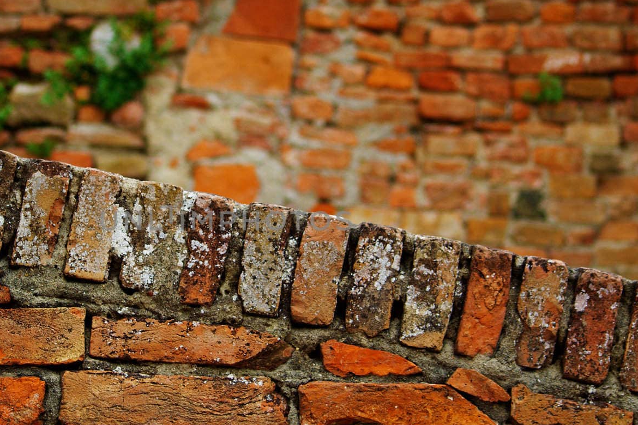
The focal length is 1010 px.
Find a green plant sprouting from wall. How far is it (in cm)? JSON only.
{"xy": [110, 66], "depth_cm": 221.5}
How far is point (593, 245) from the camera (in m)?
2.267
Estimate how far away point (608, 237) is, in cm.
226.9
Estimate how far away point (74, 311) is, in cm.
113.7
